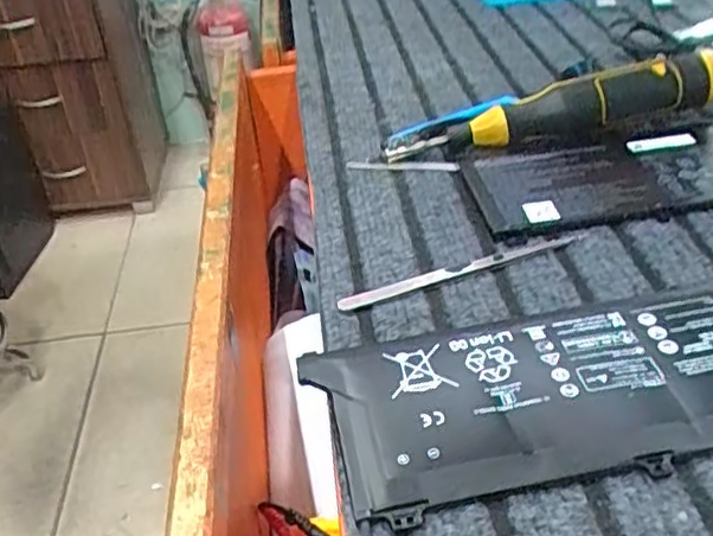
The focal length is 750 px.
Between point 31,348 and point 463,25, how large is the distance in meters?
1.297

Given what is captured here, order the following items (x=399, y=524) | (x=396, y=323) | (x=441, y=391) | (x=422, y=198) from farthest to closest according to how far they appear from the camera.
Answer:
(x=422, y=198) > (x=396, y=323) > (x=441, y=391) > (x=399, y=524)

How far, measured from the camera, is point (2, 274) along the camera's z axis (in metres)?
1.871

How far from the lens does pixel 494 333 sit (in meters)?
0.335

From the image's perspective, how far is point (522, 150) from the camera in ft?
1.545

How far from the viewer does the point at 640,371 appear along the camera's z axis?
308mm

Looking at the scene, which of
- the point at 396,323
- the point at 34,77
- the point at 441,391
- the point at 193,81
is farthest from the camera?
the point at 193,81

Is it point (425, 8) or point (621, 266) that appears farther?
point (425, 8)

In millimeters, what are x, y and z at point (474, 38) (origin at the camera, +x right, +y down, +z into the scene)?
(105, -204, 667)

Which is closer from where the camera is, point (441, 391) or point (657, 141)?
point (441, 391)

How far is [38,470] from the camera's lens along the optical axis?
4.420 feet

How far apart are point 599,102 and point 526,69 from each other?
13.5 centimetres

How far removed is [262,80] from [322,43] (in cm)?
6.6

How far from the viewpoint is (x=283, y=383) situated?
473mm

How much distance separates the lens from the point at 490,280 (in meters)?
0.376

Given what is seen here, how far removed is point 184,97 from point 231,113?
1.759m

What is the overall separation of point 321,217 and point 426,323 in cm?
11.2

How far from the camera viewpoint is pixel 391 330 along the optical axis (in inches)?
13.83

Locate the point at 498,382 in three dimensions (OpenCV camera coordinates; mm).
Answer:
(59, 48, 310)

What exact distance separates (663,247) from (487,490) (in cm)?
18.6

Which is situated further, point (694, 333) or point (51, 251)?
point (51, 251)

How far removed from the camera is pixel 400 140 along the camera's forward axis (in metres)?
0.488

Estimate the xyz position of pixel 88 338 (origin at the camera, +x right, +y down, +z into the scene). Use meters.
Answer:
(-0.586, 0.154, 1.636)
